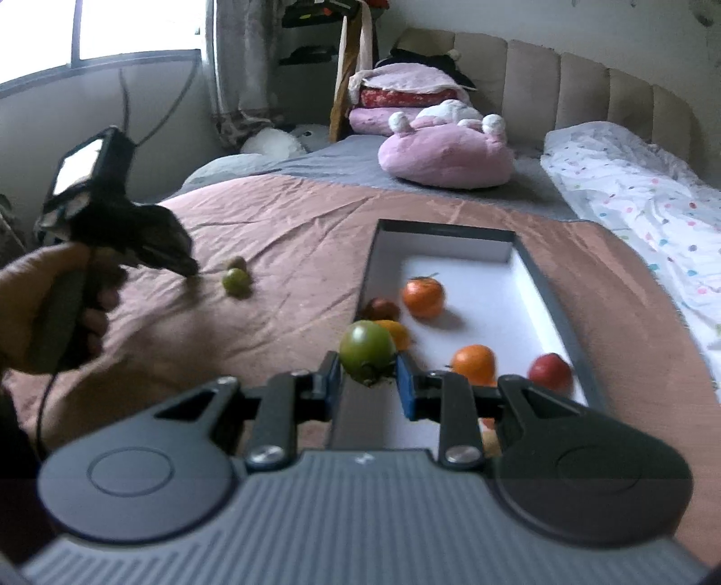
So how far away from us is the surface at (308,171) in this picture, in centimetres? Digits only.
76.0

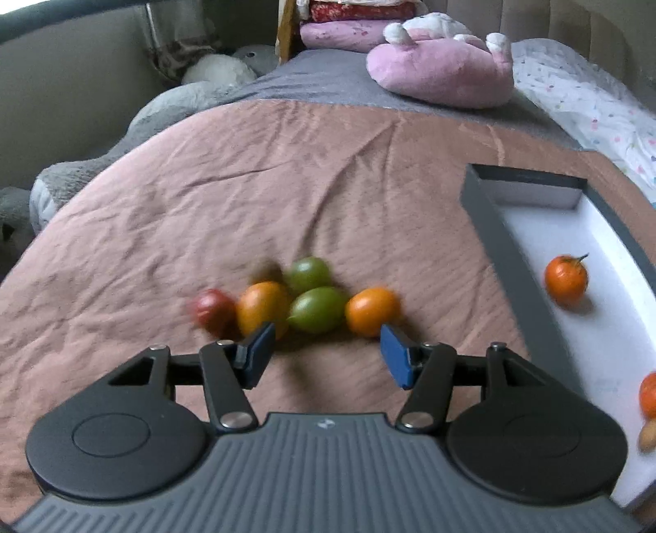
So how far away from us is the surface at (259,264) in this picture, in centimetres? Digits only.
22.4

